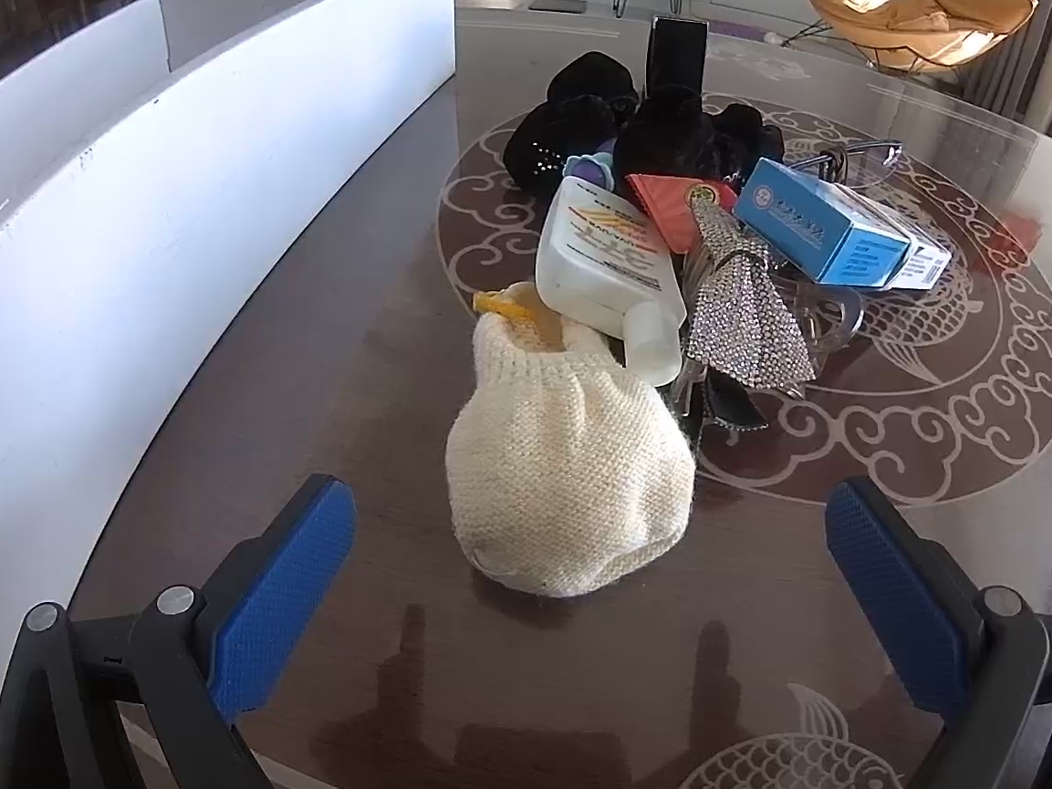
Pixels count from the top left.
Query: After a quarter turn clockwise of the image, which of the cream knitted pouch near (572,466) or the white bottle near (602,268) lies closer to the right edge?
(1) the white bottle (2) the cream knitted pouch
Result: 1
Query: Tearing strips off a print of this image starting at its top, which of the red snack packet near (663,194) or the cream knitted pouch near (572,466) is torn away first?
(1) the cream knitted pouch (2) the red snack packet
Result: 2
